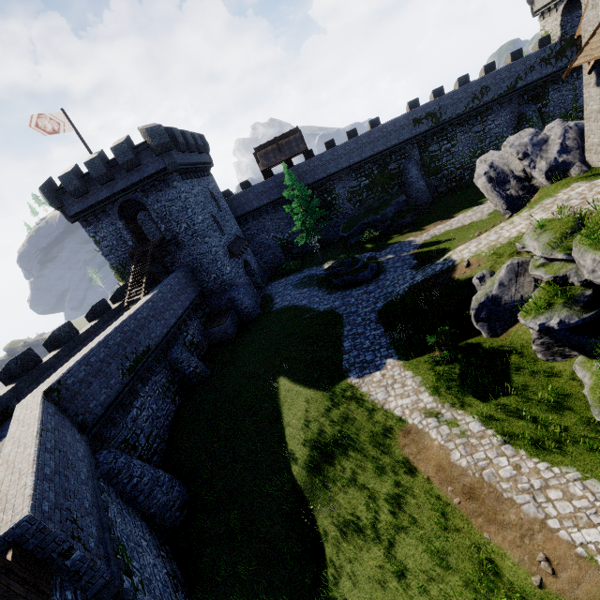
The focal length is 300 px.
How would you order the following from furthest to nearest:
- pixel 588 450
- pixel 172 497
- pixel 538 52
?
1. pixel 538 52
2. pixel 172 497
3. pixel 588 450

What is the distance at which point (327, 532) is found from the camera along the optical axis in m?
11.3

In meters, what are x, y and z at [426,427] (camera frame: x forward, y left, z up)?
(11.38, -4.78, -4.82)

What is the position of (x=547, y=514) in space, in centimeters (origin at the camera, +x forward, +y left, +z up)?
(782, -644, -558)

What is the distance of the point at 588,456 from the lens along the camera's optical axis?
8.44 m

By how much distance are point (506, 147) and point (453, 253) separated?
7.64m

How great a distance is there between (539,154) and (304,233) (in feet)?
65.4

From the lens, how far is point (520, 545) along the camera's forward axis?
7.90 meters

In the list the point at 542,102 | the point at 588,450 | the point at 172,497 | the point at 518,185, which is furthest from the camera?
the point at 542,102

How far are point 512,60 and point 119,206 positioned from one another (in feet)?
149

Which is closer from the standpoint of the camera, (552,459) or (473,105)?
(552,459)

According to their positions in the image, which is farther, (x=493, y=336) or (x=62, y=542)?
(x=493, y=336)

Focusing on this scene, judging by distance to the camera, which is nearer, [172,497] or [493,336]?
[493,336]

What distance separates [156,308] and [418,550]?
1910 centimetres

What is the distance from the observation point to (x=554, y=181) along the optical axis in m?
16.2

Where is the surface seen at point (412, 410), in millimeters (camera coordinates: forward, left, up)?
(12211, -4598, -4484)

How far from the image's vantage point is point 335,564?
10492 millimetres

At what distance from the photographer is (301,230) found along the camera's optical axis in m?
39.8

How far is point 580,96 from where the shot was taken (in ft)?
108

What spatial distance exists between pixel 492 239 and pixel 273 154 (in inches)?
1128

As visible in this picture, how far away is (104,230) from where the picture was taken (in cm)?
2600

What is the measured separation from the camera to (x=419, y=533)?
30.6ft

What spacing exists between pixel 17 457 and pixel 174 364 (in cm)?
1264
